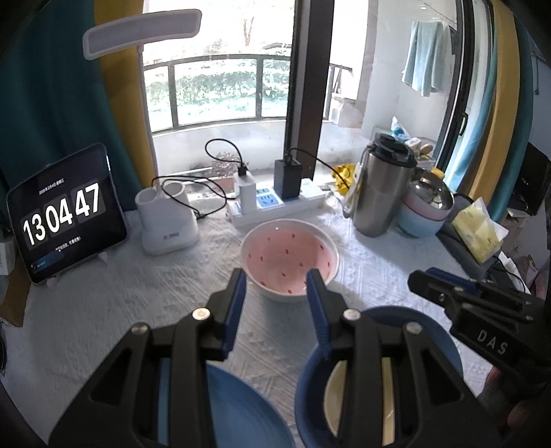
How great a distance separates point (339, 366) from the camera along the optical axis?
13.7 centimetres

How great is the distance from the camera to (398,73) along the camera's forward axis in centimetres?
158.0

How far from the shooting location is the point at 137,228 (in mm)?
332

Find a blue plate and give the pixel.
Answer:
(238, 407)

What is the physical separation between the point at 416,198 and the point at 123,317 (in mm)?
477

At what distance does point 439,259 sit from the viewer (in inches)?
12.13

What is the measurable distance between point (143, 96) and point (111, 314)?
0.33m

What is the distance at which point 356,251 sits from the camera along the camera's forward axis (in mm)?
329

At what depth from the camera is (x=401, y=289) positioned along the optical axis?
10.64 inches

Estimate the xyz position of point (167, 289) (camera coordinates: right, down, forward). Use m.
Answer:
(-0.146, 0.092, 0.254)

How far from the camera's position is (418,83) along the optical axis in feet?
3.58

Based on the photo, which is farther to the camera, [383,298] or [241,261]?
[383,298]

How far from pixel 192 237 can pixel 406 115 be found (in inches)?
98.87

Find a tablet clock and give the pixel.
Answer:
[65, 214]

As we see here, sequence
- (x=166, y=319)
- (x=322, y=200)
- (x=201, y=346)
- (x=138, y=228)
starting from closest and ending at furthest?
(x=201, y=346)
(x=166, y=319)
(x=138, y=228)
(x=322, y=200)

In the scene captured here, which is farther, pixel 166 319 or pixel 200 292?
pixel 200 292

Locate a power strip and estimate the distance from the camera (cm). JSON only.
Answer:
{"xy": [276, 207], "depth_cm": 37.0}

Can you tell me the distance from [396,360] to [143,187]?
421mm

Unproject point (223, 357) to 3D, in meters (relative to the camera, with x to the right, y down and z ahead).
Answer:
(-0.019, 0.052, 0.067)

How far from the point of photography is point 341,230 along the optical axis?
0.37 metres
